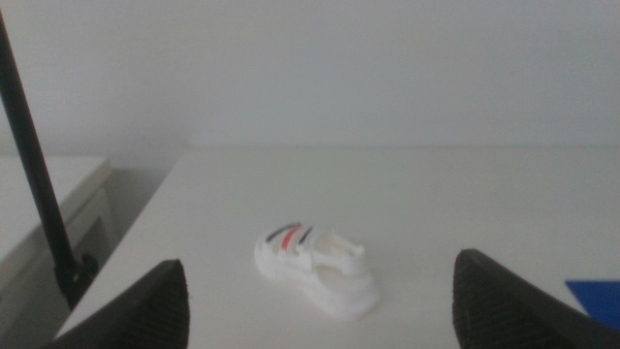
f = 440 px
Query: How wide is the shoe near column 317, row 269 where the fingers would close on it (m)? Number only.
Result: 0.057
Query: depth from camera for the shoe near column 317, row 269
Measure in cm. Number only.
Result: 36.1
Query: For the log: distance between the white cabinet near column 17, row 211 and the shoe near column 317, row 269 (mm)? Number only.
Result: 377
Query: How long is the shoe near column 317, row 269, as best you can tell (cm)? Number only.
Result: 10.9
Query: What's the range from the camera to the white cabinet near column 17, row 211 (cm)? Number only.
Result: 50.8
